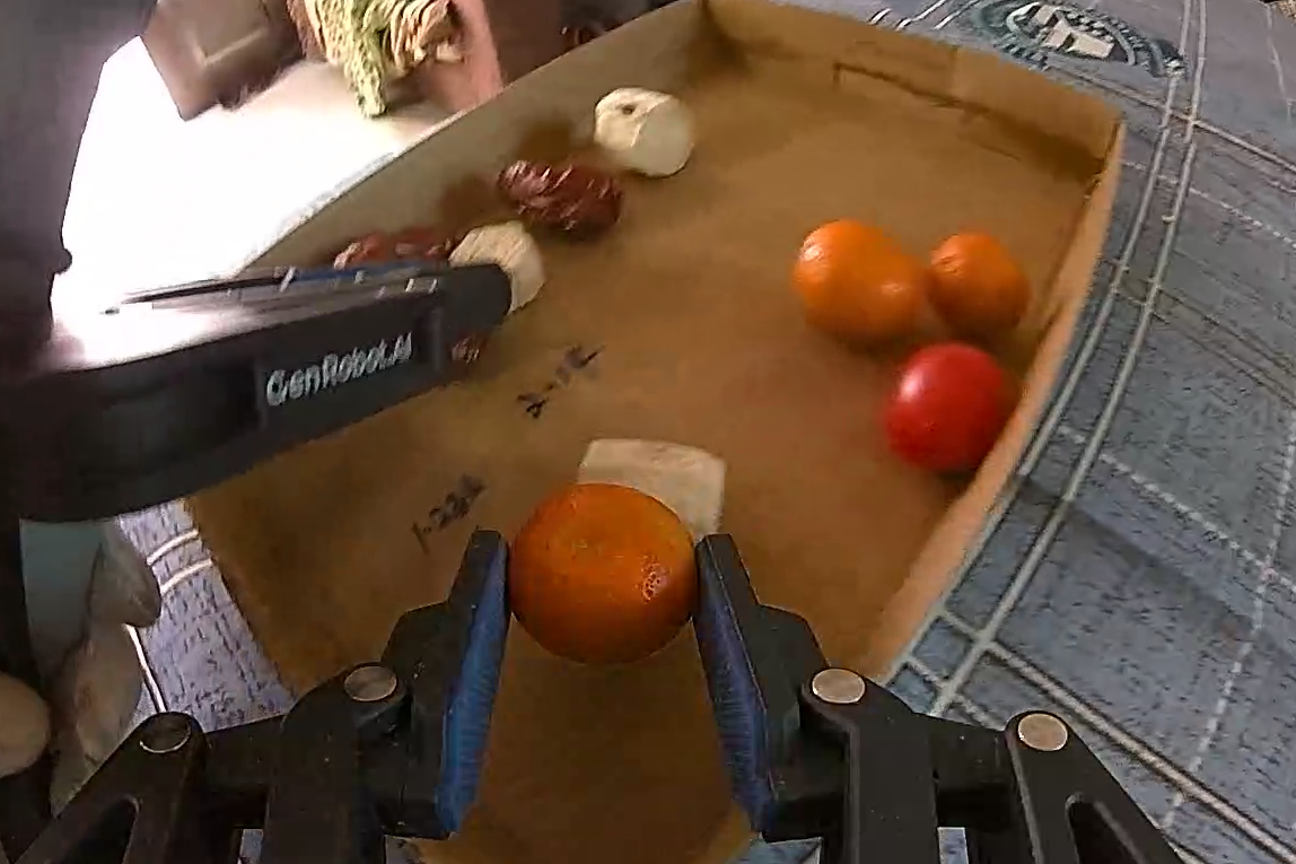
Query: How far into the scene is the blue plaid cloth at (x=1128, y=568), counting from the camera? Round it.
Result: 13 centimeters.
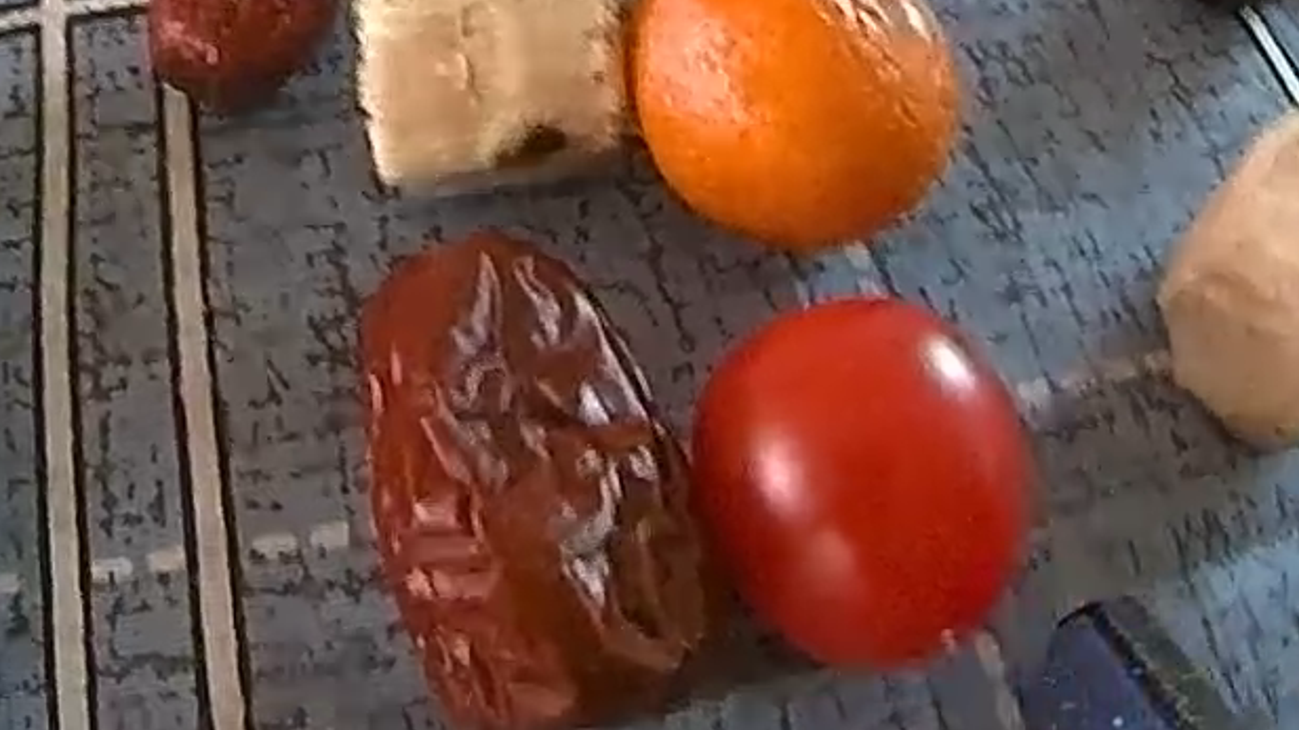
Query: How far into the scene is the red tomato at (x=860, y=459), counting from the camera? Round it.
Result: 9 centimeters.
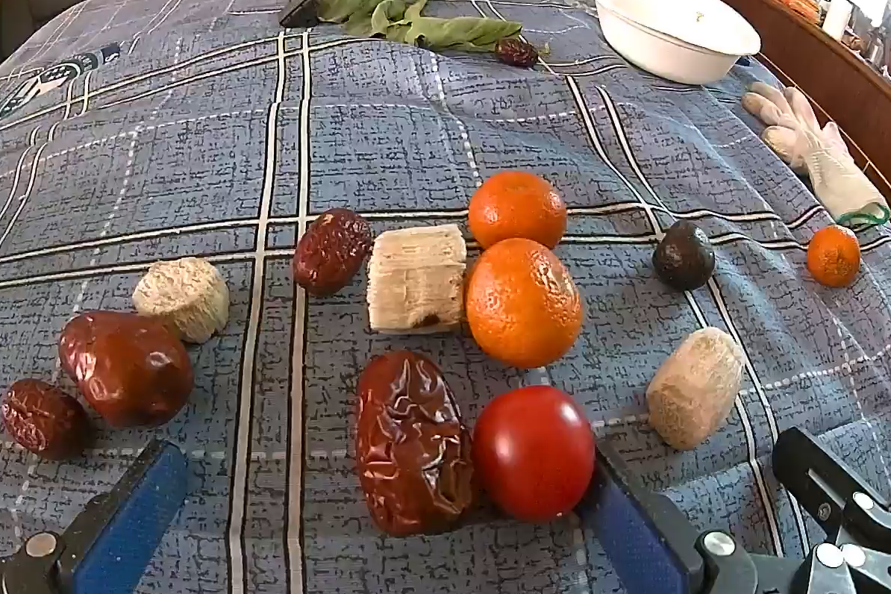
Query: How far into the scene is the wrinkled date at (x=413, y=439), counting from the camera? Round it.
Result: 9 centimeters.
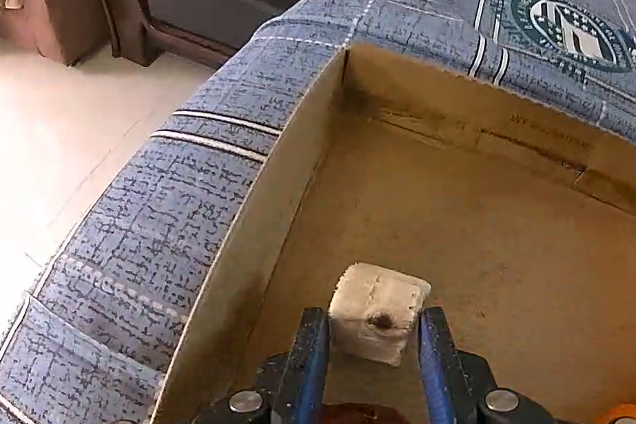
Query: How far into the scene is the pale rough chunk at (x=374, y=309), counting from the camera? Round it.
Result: 11 centimeters.
